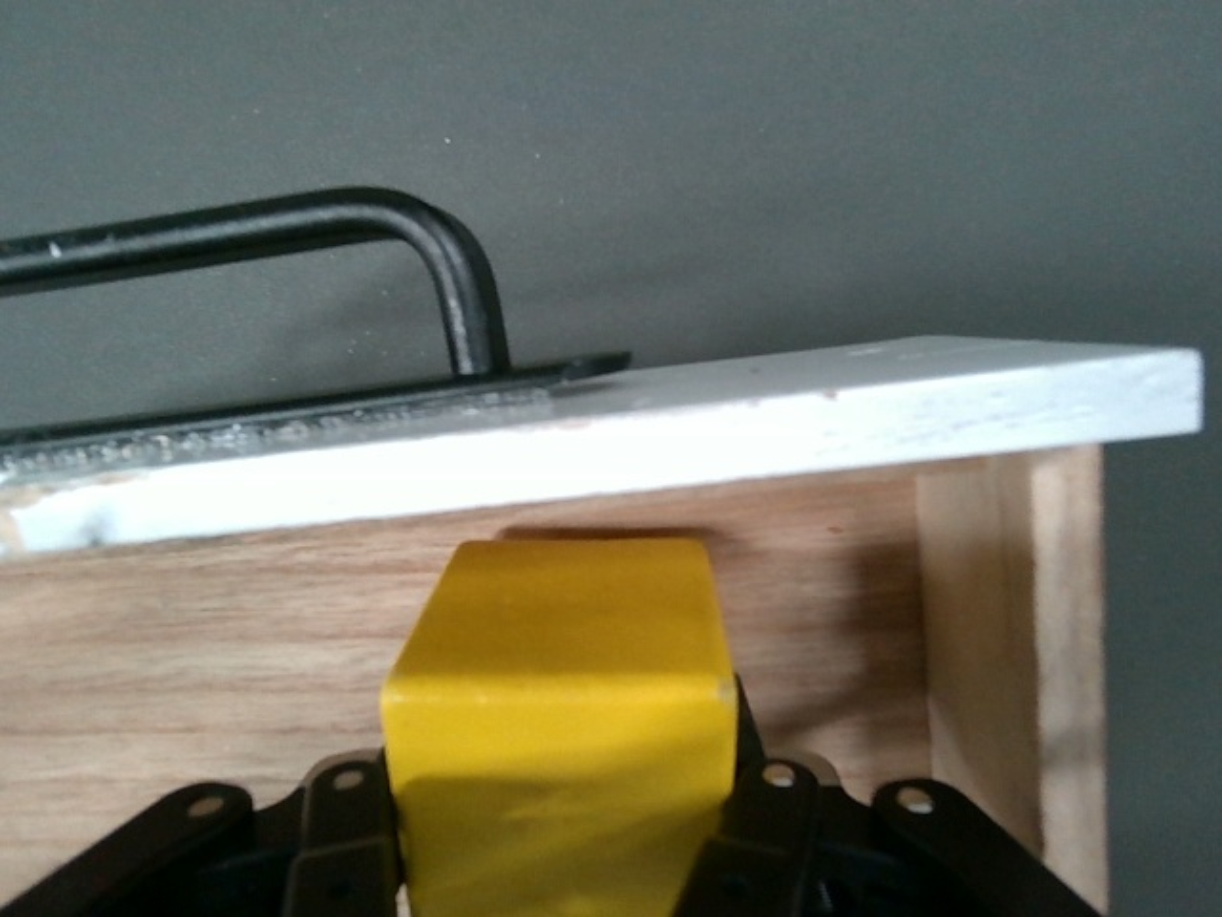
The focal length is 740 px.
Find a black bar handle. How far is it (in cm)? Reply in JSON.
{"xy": [333, 218], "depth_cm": 11.0}
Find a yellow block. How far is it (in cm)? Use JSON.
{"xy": [562, 707], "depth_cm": 9.8}
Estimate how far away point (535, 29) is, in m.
0.23
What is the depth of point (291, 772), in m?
0.16
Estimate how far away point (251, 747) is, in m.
0.16
